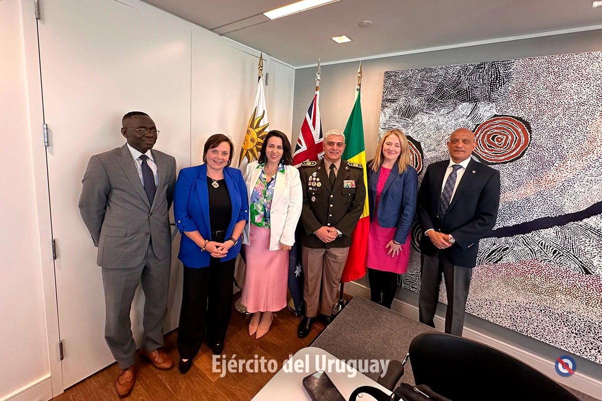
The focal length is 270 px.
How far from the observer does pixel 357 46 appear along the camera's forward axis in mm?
2451

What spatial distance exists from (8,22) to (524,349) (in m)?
3.99

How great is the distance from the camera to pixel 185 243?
1.96 metres

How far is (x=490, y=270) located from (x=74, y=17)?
3369 mm

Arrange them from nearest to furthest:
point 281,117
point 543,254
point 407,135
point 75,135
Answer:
1. point 75,135
2. point 543,254
3. point 407,135
4. point 281,117

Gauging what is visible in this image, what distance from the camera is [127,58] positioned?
6.00 ft

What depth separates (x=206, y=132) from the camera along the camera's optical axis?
2422mm

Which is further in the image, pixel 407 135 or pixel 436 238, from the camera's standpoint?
pixel 407 135

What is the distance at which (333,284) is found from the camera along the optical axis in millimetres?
2500

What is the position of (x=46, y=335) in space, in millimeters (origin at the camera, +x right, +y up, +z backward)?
(-1584, -841, -1692)

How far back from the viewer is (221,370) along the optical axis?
203 centimetres

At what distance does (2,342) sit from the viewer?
154 cm

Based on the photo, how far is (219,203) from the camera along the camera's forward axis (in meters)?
1.97

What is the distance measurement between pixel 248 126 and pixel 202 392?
2184mm

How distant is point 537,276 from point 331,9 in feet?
7.95

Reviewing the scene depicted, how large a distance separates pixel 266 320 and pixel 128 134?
1858 millimetres

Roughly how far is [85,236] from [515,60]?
10.7ft

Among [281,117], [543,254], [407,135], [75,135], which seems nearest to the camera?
[75,135]

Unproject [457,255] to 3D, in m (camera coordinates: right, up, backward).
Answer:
(1.17, -0.42, -2.04)

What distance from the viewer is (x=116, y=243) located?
1.65 metres

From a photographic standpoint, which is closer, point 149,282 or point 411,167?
point 149,282

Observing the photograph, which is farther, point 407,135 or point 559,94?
point 407,135

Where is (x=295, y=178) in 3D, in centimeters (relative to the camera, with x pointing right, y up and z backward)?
(-5, 18, -227)
